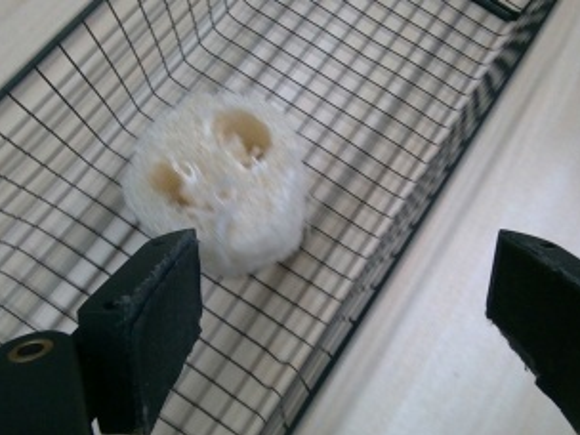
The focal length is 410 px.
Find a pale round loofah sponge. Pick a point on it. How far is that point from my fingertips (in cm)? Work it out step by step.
Where the fingertips would meet: at (346, 252), depth ≈ 11.2 cm
Pale round loofah sponge: at (214, 178), depth ≈ 13.5 cm
Forward = object depth − fingertip depth = 13.5 − 11.2 = 2.3 cm
Right of the fingertips ≈ -4.1 cm
Down from the fingertips ≈ -2.3 cm
Straight-line distance = √(forward² + right² + down²) = √(2.3² + (-4.1)² + (-2.3)²) = 5.2 cm
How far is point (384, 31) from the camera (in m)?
0.254
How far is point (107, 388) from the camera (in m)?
0.066
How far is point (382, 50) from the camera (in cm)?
25.1
